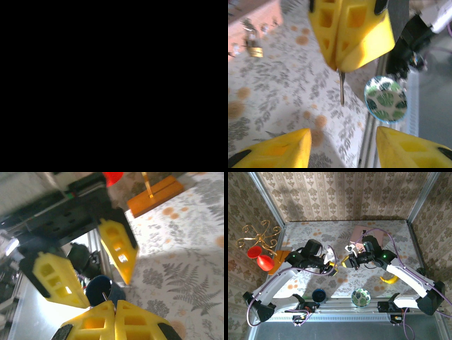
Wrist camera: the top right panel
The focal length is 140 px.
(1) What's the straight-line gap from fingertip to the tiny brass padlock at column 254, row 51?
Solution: 37.2 centimeters
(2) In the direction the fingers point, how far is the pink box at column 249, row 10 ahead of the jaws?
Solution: 30.5 centimeters
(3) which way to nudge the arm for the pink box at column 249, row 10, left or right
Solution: left
